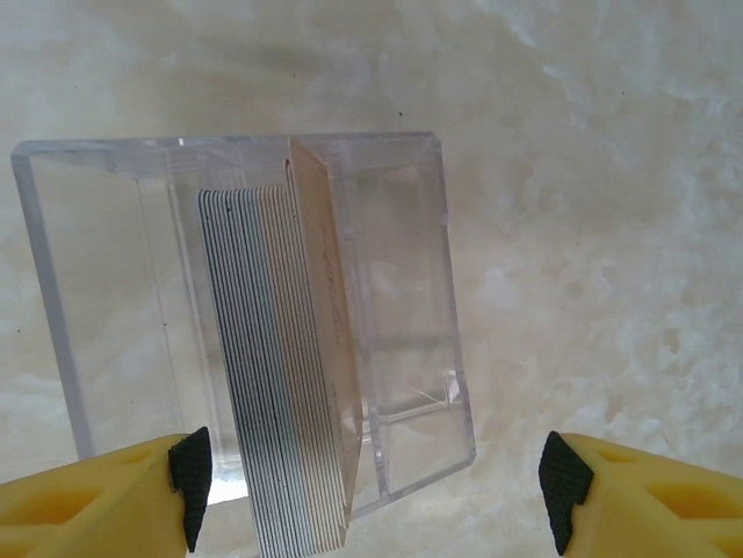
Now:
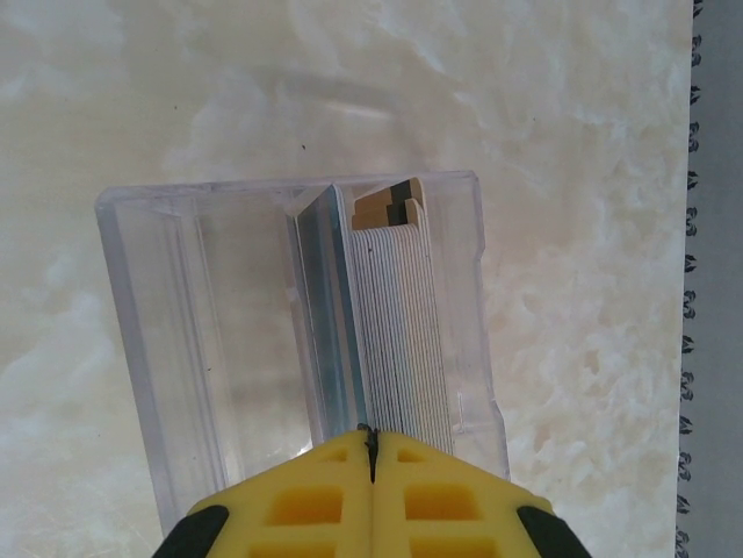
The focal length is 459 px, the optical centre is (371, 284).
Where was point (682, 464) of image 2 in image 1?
out of view
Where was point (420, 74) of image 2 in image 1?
[511, 48]
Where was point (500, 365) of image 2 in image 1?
[575, 332]
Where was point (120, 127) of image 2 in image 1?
[249, 91]
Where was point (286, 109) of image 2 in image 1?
[387, 79]
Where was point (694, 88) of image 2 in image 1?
out of view
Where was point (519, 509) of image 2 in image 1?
on the gripper
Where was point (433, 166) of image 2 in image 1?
[519, 136]
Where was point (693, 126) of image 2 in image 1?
out of view
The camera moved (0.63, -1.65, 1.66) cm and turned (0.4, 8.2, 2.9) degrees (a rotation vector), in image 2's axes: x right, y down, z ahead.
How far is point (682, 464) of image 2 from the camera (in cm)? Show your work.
In image 1: out of view, so can't triangulate
Depth ~ 33.1 cm
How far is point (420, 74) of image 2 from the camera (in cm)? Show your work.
In image 1: (511, 48)
Lens distortion: small
Corrected for the turn = (511, 48) rotated by (-0.4, -8.2, -2.9) degrees = (430, 54)
Disparity in y = 54 - 74 = -20 px
Pixels from centre = 54 - 284 = -230 px
Depth = (focal length * move down - pixels from centre * move ahead) / disparity = (459 * (-1.65) - (-230) * 1.66) / (-20) = (-757.35 - (-381.8)) / (-20) = -375.55 / (-20) = 18.8 cm
